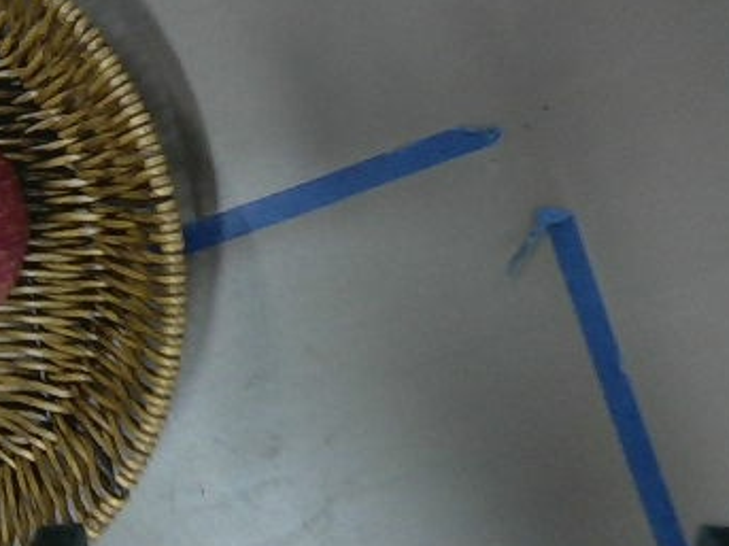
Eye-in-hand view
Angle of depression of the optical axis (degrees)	81°
